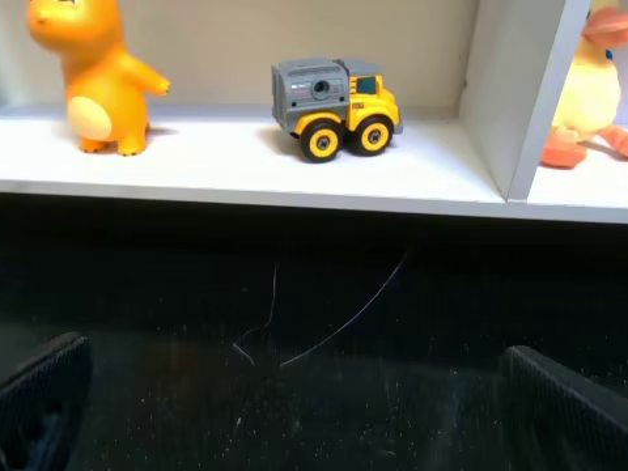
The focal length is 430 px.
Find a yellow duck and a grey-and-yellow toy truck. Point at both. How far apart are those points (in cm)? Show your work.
Yellow duck: pixel (590, 97), depth ~ 31.0 cm
Grey-and-yellow toy truck: pixel (335, 106), depth ~ 31.7 cm
Offset in the image plane ~ 18.8 cm
Depth offset = 31.7 - 31.0 = 0.7 cm
Straight-line distance = sqrt(offset in the image plane**2 + depth offset**2) = sqrt(18.8**2 + 0.7**2) = 18.8 cm
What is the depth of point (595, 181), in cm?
29.4
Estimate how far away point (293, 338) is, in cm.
30.4
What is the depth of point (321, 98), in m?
0.312
